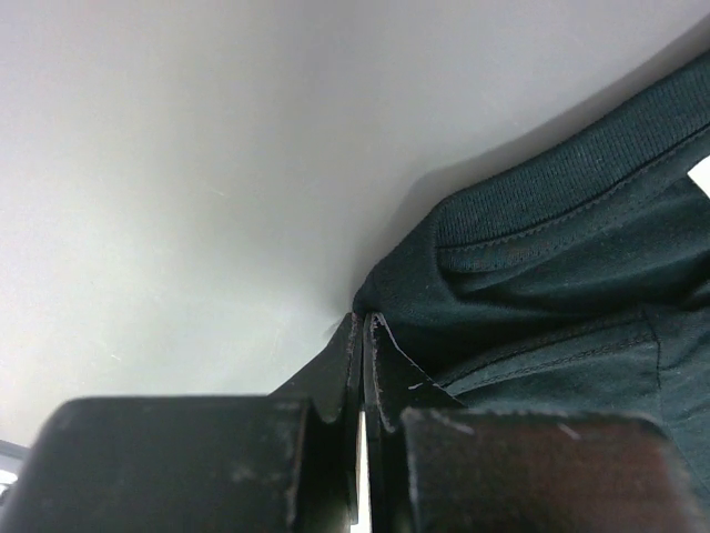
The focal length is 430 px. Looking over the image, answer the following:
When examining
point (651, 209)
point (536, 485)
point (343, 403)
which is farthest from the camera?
point (651, 209)

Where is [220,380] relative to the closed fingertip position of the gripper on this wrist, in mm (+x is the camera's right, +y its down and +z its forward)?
(-58, 27, 27)

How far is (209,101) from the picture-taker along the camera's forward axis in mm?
105

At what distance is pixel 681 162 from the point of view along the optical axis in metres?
0.106

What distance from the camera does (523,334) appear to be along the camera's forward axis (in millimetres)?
142

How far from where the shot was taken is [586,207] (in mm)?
114

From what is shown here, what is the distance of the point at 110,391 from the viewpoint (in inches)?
7.23

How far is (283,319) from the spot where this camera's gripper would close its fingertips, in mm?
28

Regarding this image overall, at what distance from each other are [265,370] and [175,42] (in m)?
0.118

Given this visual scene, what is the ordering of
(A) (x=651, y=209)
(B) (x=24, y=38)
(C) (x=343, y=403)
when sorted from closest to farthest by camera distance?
(C) (x=343, y=403)
(B) (x=24, y=38)
(A) (x=651, y=209)

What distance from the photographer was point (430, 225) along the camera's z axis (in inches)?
4.75

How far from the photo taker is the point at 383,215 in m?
0.124

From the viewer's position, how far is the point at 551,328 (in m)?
0.140

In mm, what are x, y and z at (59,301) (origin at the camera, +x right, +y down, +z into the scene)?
(-105, 12, 149)

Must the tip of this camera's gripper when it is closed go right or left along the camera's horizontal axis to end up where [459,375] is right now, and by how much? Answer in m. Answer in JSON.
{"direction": "right", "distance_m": 0.032}

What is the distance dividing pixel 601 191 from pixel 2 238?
17.5 cm

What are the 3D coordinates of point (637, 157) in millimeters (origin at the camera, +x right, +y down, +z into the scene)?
(69, -27, 106)

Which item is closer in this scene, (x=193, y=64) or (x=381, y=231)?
(x=193, y=64)

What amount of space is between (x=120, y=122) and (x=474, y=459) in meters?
0.115

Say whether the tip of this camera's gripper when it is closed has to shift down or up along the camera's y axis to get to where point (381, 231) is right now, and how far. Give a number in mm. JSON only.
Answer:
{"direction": "up", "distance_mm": 30}

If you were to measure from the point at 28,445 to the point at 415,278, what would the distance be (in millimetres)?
221

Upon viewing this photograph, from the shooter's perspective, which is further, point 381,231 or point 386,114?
point 381,231

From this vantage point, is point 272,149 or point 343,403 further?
point 272,149

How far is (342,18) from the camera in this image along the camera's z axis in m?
0.093

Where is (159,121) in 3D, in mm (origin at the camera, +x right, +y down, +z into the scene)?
(-51, -37, 108)

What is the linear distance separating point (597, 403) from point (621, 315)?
0.040 metres

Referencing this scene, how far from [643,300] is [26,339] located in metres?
0.218
